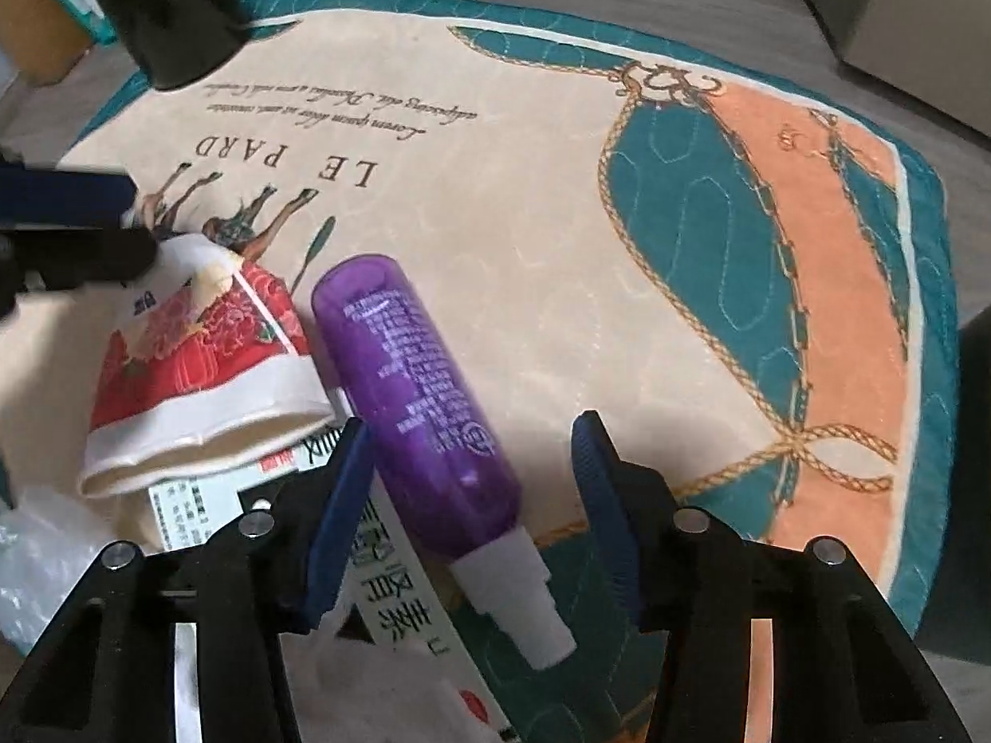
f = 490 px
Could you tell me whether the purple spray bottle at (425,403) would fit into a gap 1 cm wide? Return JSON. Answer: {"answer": false}
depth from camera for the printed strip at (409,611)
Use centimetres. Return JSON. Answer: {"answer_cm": 10.3}
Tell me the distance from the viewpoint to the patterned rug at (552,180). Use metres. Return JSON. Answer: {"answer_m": 0.184}
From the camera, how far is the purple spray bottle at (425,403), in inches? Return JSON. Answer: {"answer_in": 4.8}
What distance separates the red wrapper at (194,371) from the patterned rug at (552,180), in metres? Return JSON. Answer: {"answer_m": 0.143}
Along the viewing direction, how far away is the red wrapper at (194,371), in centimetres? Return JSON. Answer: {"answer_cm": 12.1}
